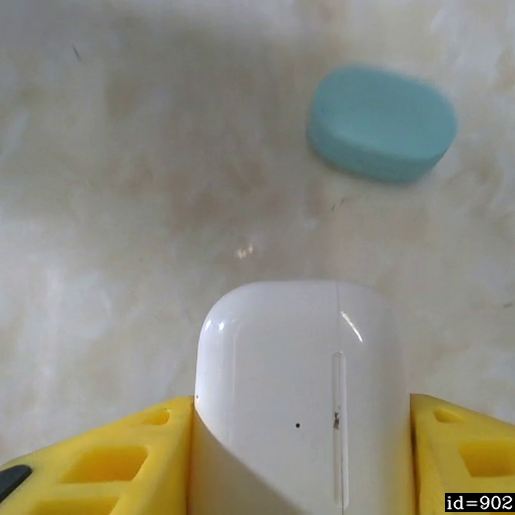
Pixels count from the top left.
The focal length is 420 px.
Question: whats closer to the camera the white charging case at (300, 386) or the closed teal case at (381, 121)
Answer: From the camera's viewpoint, the closer of the white charging case at (300, 386) and the closed teal case at (381, 121) is the white charging case.

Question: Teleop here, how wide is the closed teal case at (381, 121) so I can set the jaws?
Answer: The closed teal case at (381, 121) has a width of 5.8 cm.

